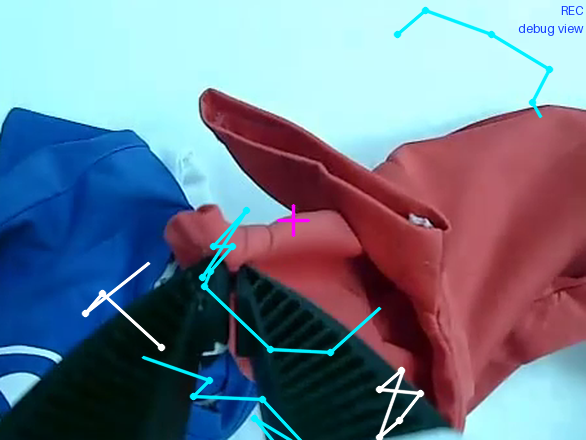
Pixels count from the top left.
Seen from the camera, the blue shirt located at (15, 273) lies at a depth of 29.3 cm.
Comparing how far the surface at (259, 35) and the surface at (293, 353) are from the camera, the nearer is the surface at (293, 353).
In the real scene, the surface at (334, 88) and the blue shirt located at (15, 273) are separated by 19.4 cm, point to point.
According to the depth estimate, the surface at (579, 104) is 30.2 cm from the camera.
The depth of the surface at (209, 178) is 32.2 cm.
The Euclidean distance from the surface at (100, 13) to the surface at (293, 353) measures 30.6 cm.
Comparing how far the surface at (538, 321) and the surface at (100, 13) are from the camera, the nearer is the surface at (538, 321).
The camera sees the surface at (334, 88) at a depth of 31.8 cm.
